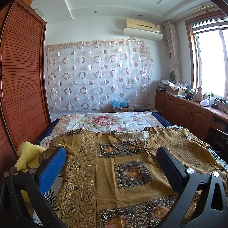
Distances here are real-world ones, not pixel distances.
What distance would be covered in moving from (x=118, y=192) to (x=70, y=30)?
239.5 cm

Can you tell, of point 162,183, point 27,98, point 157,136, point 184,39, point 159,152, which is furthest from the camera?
point 184,39

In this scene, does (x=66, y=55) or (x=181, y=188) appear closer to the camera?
(x=181, y=188)

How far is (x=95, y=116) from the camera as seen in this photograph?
132.3 centimetres

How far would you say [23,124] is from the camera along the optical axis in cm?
67.7

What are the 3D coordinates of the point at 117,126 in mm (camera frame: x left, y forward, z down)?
(-38, 1089, 127)

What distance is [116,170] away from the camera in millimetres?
292

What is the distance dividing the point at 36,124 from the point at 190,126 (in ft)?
6.202

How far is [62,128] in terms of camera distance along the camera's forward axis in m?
1.005

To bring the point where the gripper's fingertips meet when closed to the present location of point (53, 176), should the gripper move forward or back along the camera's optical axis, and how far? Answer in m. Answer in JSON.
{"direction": "back", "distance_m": 0.057}

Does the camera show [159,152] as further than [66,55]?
No

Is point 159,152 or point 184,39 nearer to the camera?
point 159,152

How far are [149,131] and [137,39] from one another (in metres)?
2.018

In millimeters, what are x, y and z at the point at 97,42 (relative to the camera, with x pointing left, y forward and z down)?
(294, 1685, -1321)

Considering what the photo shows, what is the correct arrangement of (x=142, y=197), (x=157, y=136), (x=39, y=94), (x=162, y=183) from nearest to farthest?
(x=142, y=197) < (x=162, y=183) < (x=157, y=136) < (x=39, y=94)

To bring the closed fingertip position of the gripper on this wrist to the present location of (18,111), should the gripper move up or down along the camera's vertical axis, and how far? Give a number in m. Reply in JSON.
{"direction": "up", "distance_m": 0.073}

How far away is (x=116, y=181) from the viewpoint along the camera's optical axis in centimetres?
25.4

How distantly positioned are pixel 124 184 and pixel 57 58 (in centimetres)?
217.0

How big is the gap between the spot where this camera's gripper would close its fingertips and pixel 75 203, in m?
0.194

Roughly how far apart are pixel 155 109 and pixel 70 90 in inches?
69.78

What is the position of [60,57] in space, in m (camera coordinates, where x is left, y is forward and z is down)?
(0.986, 1.666, -1.061)

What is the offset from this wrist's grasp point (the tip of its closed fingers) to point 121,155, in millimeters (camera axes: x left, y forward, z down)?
(-31, 228, 102)

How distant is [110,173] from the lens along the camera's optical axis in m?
0.281

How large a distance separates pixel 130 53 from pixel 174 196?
214.0 cm

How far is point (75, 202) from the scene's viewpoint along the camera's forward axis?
0.179m

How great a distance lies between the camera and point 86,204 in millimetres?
180

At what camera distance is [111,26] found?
63.31 inches
